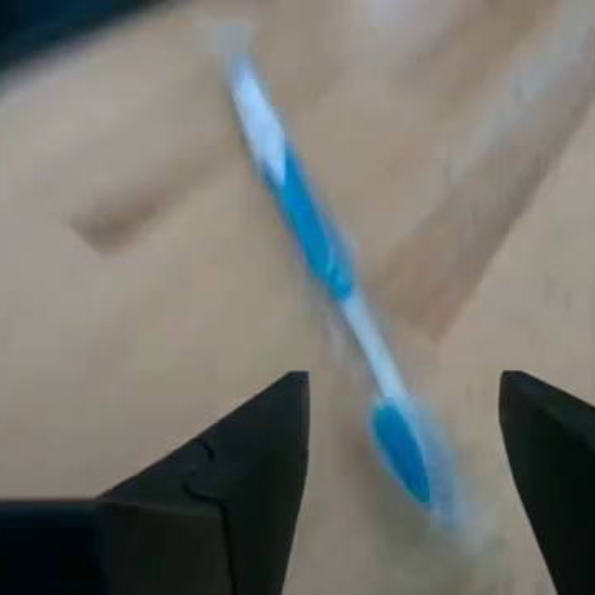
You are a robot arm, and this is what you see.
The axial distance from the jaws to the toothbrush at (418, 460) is 0.014 meters.
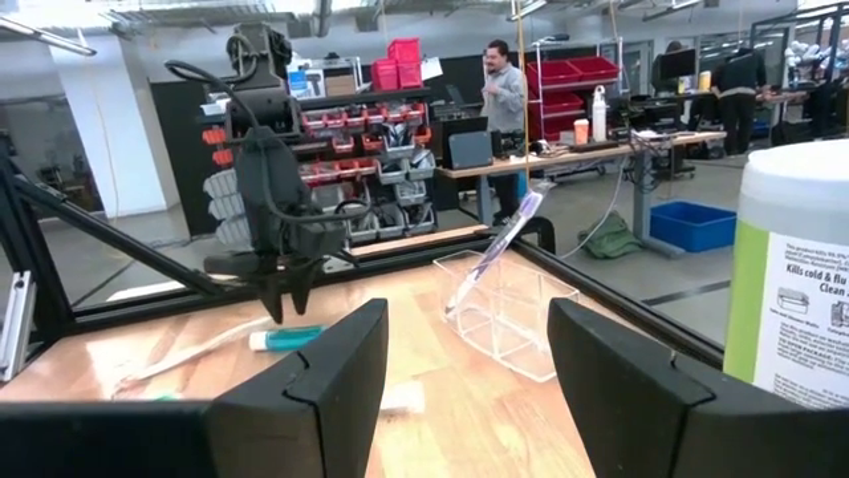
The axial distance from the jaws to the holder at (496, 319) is 0.336 meters.
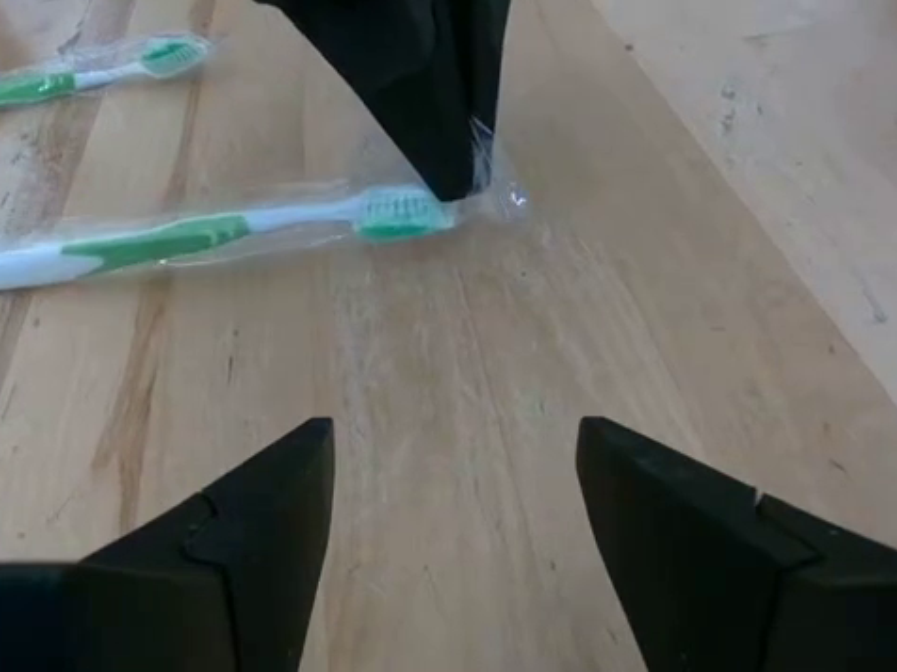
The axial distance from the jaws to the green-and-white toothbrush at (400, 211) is 0.098 meters.
